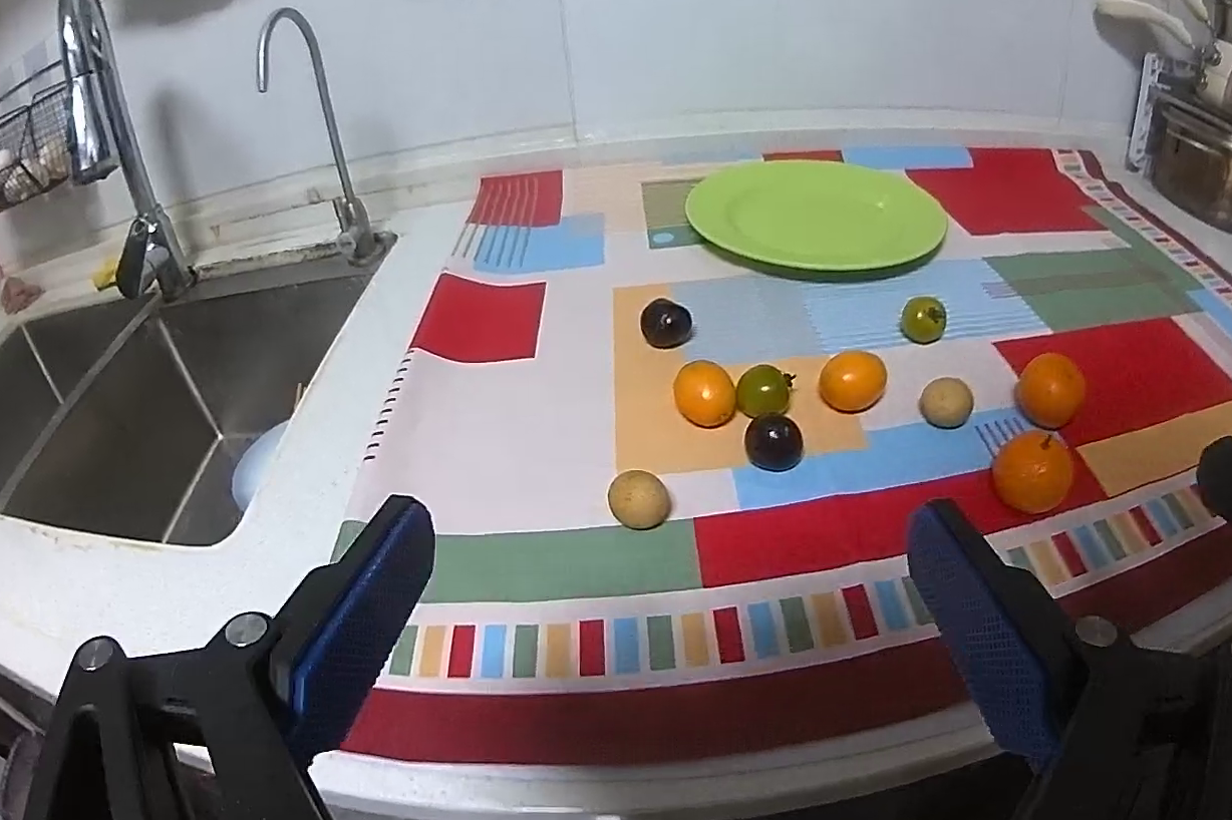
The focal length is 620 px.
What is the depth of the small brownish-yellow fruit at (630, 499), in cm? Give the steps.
Actual span ≈ 2.7 cm
Edges: (607, 499), (670, 499)
Apparent span = 670 - 607 = 63 px
Distance = focal length * actual span / apparent span = 620 * 2.7 / 63 = 26.6 cm
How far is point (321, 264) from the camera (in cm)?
54.8
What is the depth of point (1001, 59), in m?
0.58
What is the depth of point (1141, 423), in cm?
28.4
